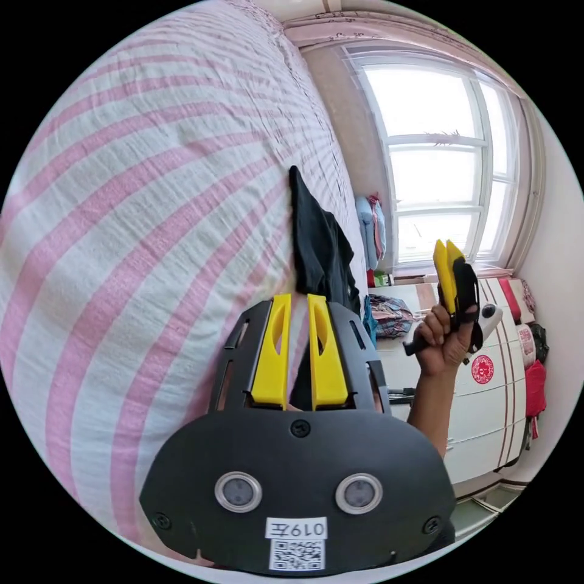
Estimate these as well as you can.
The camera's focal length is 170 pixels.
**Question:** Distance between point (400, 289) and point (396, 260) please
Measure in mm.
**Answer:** 650 millimetres

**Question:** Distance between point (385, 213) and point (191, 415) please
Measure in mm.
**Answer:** 3021 millimetres

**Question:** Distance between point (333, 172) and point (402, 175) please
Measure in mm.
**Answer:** 2275 millimetres

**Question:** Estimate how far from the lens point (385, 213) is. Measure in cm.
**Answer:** 230.1 centimetres

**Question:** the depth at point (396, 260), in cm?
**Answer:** 313.3 centimetres

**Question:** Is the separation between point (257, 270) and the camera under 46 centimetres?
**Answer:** yes

